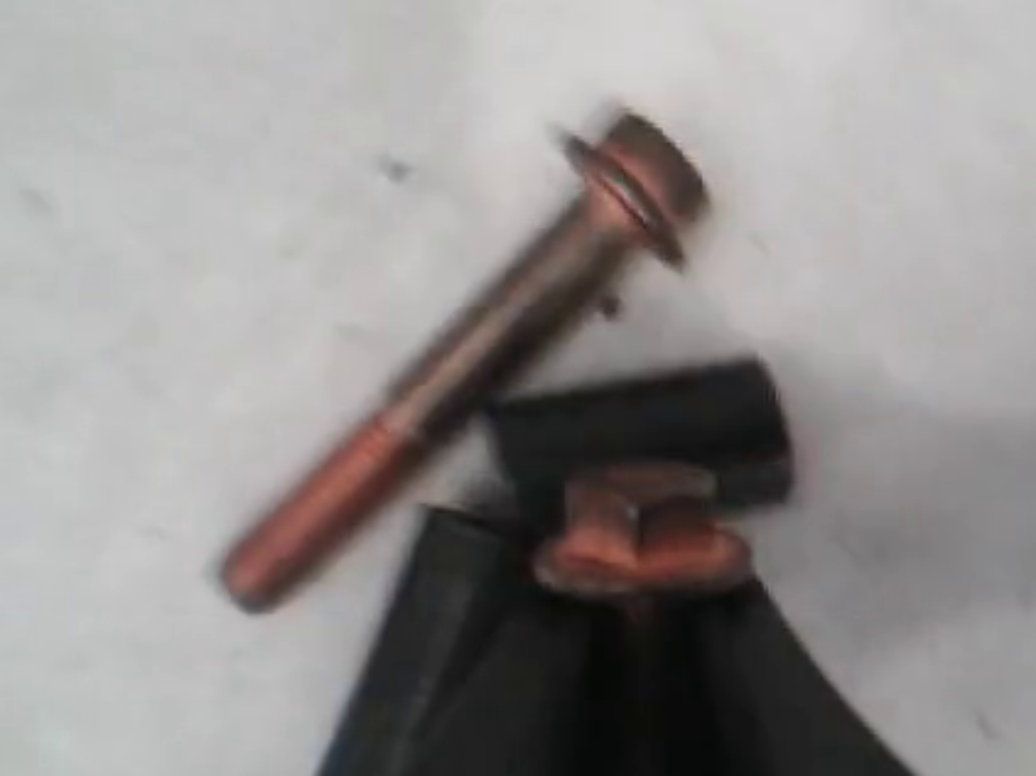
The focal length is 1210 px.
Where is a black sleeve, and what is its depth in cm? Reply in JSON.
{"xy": [644, 430], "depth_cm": 13.3}
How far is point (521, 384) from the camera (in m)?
0.147
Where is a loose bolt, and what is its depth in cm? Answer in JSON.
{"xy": [482, 357], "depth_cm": 13.7}
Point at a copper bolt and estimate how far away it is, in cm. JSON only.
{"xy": [639, 541], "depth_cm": 10.9}
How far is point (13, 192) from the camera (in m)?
0.146
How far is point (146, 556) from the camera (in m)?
0.146
